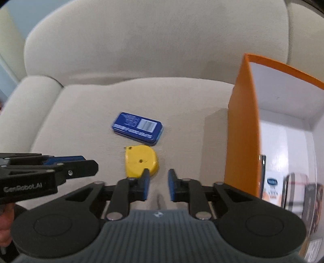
Between point (187, 1) and the orange box located at (240, 141), the one more in the foreground is the orange box located at (240, 141).
Relative to the camera, the tin located at (137, 128) sits at a depth of 0.256 m.
The straight-line distance between point (187, 1) and point (236, 182) is 0.320 m.
The photo places point (239, 63) at a depth of 0.290 m.
The range from the camera to point (161, 19) is 0.256 m.
